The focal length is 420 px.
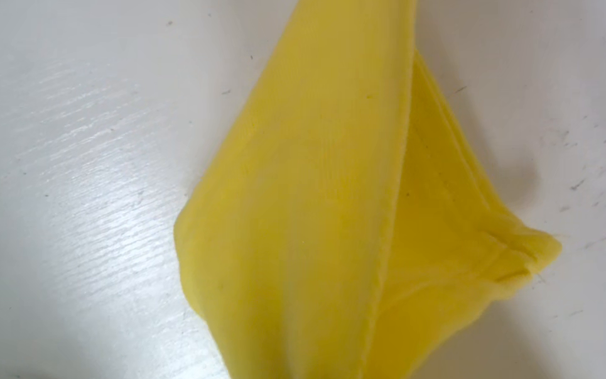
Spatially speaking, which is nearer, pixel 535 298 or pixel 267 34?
pixel 267 34

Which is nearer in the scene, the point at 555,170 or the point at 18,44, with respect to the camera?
the point at 18,44

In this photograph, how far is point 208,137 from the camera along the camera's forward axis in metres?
0.17

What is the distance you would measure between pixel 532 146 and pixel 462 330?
8.2 centimetres

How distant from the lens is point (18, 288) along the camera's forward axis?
17.1 cm

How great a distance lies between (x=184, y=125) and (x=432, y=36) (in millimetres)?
107

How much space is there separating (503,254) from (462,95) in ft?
0.22

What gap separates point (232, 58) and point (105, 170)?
64mm

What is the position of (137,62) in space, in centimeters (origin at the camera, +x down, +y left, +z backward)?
(-4.6, 6.4, -16.4)

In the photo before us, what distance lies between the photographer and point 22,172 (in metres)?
0.17

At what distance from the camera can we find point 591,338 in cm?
19.2

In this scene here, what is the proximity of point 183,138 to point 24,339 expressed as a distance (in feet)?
0.32

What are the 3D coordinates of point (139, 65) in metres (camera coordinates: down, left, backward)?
(-0.045, 0.063, -0.164)

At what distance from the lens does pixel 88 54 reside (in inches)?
6.39

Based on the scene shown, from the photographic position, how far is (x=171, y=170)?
17.0cm

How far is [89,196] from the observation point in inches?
6.65

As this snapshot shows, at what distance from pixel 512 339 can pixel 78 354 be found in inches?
7.31

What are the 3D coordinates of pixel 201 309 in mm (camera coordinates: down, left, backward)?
(45, 40, -172)

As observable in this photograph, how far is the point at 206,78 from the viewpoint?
0.17 meters

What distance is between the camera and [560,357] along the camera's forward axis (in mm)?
192

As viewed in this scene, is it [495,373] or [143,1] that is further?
[495,373]
